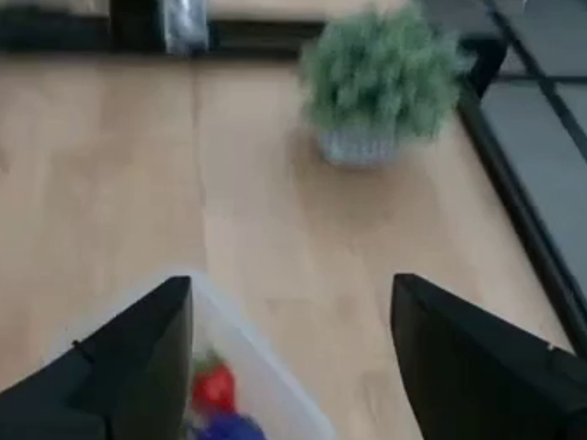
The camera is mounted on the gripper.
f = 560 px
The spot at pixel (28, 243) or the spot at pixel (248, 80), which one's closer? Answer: The spot at pixel (28, 243)
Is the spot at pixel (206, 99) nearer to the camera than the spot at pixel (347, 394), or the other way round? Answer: The spot at pixel (347, 394)
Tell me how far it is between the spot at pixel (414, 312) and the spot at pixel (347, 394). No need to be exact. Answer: 14 inches
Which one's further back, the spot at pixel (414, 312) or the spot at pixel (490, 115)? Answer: The spot at pixel (490, 115)
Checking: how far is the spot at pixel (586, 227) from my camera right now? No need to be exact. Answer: 72 inches
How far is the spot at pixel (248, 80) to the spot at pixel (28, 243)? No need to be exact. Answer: 12 inches
